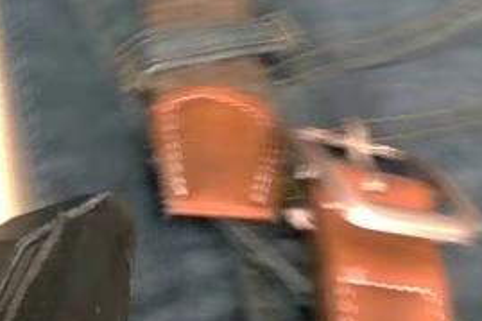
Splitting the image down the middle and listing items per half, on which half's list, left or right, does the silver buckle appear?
right
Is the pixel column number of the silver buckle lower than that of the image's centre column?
no
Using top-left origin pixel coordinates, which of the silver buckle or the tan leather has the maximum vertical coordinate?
the silver buckle
